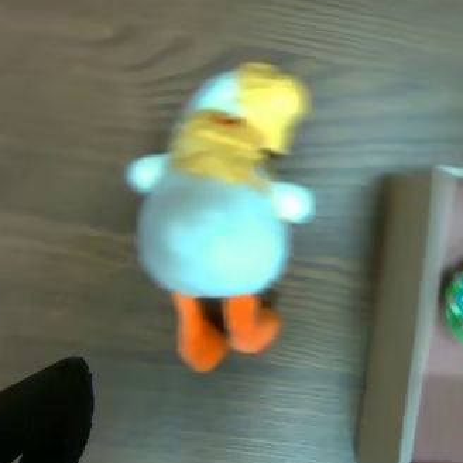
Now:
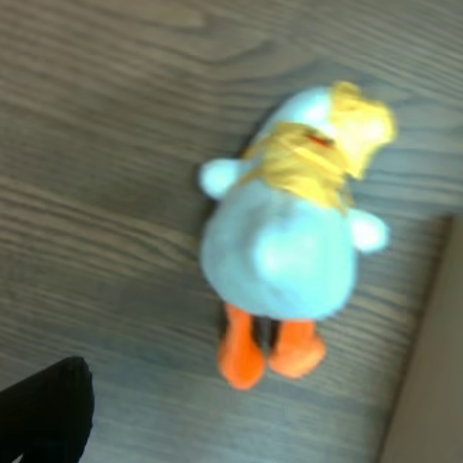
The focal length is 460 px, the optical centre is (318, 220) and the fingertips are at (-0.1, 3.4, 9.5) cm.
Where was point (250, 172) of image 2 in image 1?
[170, 164]
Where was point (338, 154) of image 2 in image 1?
[249, 132]
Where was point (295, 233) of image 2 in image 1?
[212, 213]
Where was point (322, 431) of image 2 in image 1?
[298, 403]
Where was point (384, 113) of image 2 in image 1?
[291, 85]
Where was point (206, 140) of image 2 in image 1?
[140, 141]
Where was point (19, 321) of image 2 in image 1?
out of view
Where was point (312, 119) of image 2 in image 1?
[219, 102]
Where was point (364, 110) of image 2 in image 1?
[270, 86]
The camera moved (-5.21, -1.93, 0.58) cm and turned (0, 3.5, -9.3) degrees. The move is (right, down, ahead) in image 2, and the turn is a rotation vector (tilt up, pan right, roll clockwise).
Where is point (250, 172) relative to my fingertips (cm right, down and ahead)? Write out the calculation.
Match in image 1: (170, 164)
Lens distortion: small
Corrected for the turn = (170, 164) rotated by (0, -3.5, 9.3) degrees = (150, 137)
Parallax in x = 150 − 250 = -100 px
Pixels from centre = 150 − 318 = -168 px
Depth = (focal length × move right − pixels from centre × move ahead) / parallax = (460 × (-5.21) − (-168) × 0.58) / (-100) = (-2396.6 − (-97.44)) / (-100) = -2299.16 / (-100) = 23.0 cm
Right of the camera = (x − centre x) × depth / focal length = (250 − 318) × 23.0 / 460 = -3.4 cm
Down from the camera = (y − centre y) × depth / focal length = (172 − 220) × 23.0 / 460 = -2.4 cm
Offset = (right, down, depth) − fingertips = (-3.4, -2.4, 23.0) − (-0.1, 3.4, 9.5) = (-3.3, -5.8, 13.5) cm
If I closed now, would that point be between the fingertips? no
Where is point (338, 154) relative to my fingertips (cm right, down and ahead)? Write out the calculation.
Match in image 1: (249, 132)
Lens distortion: small
Corrected for the turn = (249, 132) rotated by (0, -3.5, 9.3) degrees = (235, 119)
Parallax in x = 235 − 338 = -103 px
Pixels from centre = 235 − 318 = -83 px
Depth = (focal length × move right − pixels from centre × move ahead) / parallax = (460 × (-5.21) − (-83) × 0.58) / (-103) = (-2396.6 − (-48.14)) / (-103) = -2348.46 / (-103) = 22.8 cm
Right of the camera = (x − centre x) × depth / focal length = (338 − 318) × 22.8 / 460 = 1.0 cm
Down from the camera = (y − centre y) × depth / focal length = (154 − 220) × 22.8 / 460 = -3.3 cm
Offset = (right, down, depth) − fingertips = (1.0, -3.3, 22.8) − (-0.1, 3.4, 9.5) = (1.1, -6.7, 13.3) cm
If I closed now, would that point be between the fingertips? no
